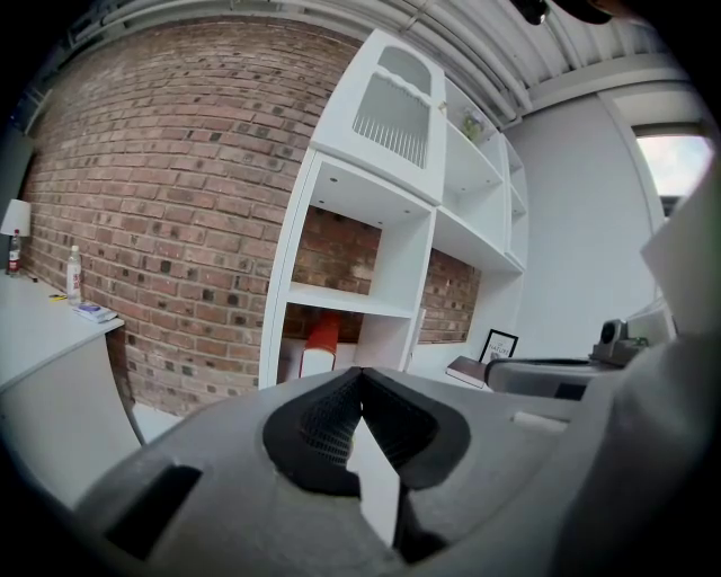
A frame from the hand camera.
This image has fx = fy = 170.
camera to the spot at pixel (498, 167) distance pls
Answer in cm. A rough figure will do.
The spot at pixel (498, 167) has a depth from the camera of 54 centimetres.

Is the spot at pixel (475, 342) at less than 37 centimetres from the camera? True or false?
False

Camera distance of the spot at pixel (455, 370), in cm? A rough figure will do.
Relative to the camera, the spot at pixel (455, 370) sits at a depth of 60 centimetres.

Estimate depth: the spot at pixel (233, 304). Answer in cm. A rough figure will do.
Along the camera's viewing axis, the spot at pixel (233, 304) is 47 centimetres out.

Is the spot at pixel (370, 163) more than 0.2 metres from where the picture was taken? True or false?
True

